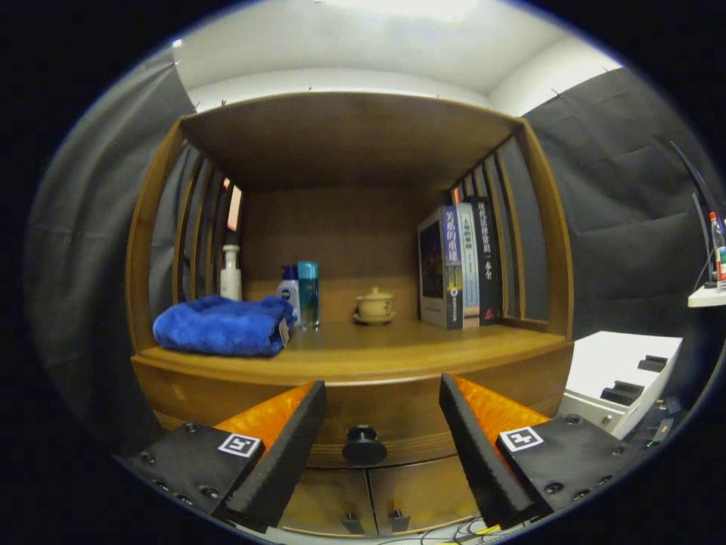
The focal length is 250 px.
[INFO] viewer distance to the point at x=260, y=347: 250 millimetres
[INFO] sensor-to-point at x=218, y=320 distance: 264 millimetres
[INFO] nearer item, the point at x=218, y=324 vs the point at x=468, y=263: the point at x=218, y=324
